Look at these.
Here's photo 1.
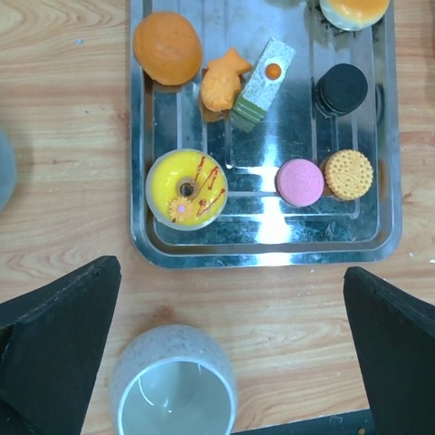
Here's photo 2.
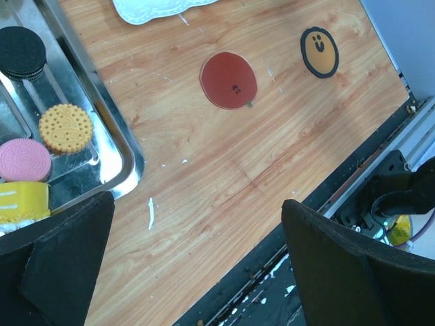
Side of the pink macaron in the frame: left.
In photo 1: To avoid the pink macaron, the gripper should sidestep left.
